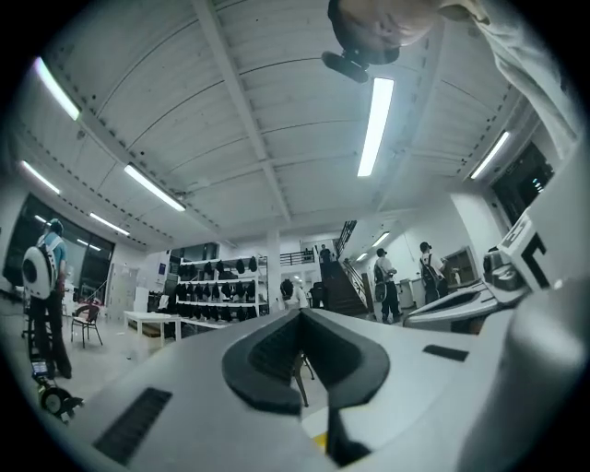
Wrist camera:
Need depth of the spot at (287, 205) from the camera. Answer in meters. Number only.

2.73

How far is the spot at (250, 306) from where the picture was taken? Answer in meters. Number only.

2.05

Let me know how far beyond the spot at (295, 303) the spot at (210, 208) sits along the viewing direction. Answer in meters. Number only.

0.46

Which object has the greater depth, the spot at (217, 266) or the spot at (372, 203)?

spot at (372, 203)

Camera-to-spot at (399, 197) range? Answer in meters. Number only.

2.61

